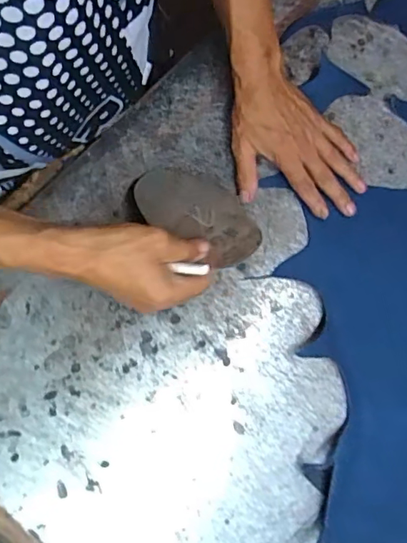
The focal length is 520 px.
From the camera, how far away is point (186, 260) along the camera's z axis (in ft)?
1.464

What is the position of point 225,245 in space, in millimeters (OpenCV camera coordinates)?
(21, -25, 481)

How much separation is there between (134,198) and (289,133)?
6.67 inches

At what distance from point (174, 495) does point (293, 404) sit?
5.72 inches

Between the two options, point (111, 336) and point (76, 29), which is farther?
point (111, 336)

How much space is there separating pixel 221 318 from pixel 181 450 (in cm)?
13.3

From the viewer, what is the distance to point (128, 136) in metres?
0.529

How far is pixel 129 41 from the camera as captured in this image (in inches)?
15.98

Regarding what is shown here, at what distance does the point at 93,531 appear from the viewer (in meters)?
0.493

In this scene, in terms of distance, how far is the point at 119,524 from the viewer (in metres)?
0.499

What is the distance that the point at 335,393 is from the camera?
538 mm

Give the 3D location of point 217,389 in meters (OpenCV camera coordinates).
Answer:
(0.013, 0.116, 0.523)

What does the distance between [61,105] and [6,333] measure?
0.750ft

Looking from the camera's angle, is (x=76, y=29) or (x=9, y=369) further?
(x=9, y=369)

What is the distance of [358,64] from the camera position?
1.917 ft

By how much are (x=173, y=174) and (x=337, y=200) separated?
0.567 ft

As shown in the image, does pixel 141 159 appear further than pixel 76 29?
Yes

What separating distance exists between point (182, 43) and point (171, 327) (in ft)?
1.158

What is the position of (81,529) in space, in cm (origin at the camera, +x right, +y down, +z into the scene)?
(-11.4, 23.8, 49.2)

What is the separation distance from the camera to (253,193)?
0.532 meters

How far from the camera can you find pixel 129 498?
1.653 ft
